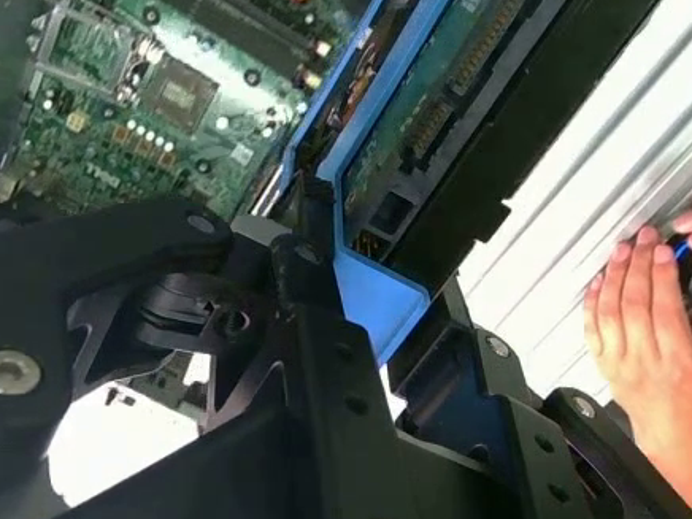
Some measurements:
What is the depth value of the disk at (457,107) in cm? Digits only. -> 12
Along the viewing direction, how far away is point (184,178) in cm? Digits only. -> 46
Given 7.6 cm, is point (391,245) nearer the camera than that? Yes or no? -> No.
Which object has the greater depth, point (434,216) or point (267,7)? -> point (267,7)
How long would a straight line from the disk at (457,107) to point (434,216) be in cm? Digits only. -> 2
